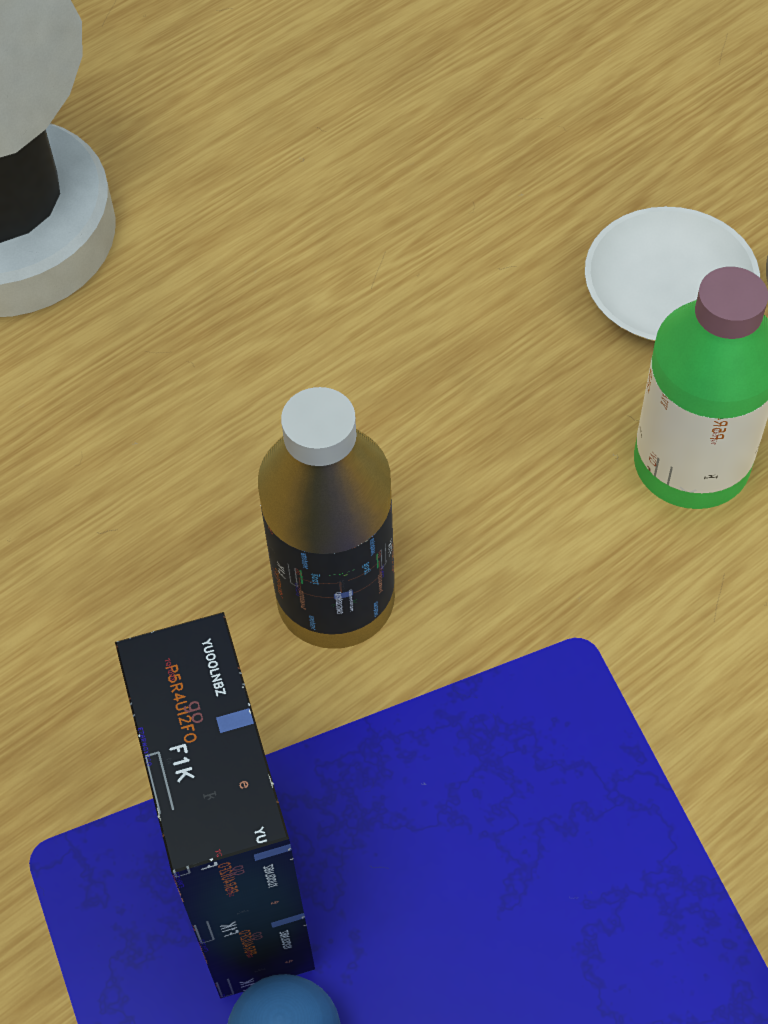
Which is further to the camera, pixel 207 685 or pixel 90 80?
pixel 90 80

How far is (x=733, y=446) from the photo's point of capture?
2.578 ft

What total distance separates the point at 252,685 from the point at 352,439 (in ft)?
0.521

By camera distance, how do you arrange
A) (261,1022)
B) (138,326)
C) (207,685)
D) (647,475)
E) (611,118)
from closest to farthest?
(207,685) < (261,1022) < (647,475) < (138,326) < (611,118)

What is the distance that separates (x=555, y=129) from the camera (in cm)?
96.5

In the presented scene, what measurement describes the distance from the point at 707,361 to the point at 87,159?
1.211 feet

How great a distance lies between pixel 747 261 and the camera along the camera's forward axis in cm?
89.1

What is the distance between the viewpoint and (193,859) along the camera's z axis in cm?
57.7

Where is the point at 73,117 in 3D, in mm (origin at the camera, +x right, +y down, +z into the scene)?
(-180, -229, 978)

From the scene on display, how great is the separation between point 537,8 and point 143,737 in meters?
0.594

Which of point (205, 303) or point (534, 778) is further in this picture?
point (205, 303)

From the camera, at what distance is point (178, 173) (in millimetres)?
953

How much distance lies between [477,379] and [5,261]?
254 millimetres

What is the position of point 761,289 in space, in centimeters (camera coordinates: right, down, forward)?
(16.5, -9.7, 73.4)

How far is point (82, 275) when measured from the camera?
902 millimetres

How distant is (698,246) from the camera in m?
0.909

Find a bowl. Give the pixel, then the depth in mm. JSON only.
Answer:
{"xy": [658, 264], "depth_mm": 907}

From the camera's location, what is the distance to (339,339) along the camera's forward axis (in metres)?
0.890
